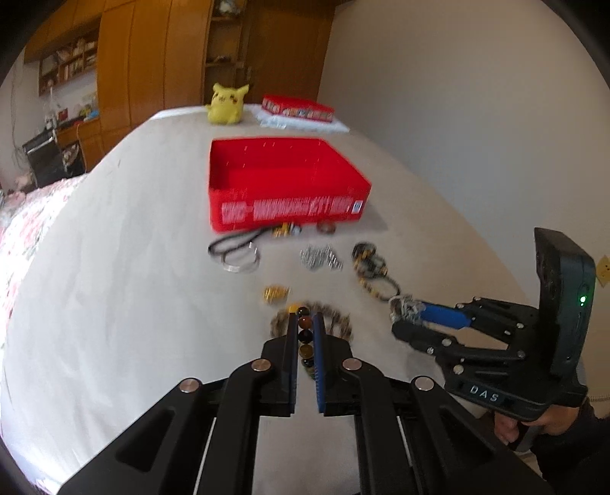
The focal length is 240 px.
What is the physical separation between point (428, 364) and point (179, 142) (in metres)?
0.757

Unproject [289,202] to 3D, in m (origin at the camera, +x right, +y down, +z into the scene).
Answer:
(-0.022, -0.079, 0.318)

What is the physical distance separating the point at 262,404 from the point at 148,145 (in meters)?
0.750

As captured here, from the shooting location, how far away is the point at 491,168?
29.85 inches

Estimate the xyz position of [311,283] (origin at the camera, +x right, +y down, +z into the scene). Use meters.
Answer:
(0.008, 0.029, 0.278)

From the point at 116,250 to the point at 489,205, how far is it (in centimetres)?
128.7

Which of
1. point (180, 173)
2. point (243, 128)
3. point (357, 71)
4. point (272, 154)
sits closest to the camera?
point (180, 173)

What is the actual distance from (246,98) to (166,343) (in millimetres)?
2832

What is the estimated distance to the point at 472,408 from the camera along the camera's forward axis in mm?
176

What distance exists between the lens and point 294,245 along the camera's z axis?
1.051ft

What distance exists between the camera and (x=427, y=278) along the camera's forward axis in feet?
1.036

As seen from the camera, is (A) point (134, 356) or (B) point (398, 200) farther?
(B) point (398, 200)

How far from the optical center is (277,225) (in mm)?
337

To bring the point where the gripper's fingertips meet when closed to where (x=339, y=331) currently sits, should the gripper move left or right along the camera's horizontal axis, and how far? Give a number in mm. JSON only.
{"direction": "right", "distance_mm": 37}

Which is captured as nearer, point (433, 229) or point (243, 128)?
point (433, 229)

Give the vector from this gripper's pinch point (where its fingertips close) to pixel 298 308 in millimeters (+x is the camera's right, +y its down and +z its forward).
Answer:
(-7, 16, 110)

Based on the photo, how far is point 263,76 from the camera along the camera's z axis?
203.8cm

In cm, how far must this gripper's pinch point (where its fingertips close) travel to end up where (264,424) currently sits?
11.5

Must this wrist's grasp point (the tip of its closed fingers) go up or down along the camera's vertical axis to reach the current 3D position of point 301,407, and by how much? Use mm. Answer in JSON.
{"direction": "down", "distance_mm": 96}

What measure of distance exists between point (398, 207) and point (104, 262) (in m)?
0.531

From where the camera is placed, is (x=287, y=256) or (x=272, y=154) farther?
(x=272, y=154)

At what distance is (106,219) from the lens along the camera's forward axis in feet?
0.966

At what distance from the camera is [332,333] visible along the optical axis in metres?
0.233

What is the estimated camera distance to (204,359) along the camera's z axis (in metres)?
0.192

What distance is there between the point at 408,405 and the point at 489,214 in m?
1.157

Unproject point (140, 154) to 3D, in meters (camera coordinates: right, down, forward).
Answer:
(-0.452, -0.291, 0.479)

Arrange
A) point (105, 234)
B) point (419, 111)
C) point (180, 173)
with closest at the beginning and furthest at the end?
point (105, 234) → point (180, 173) → point (419, 111)
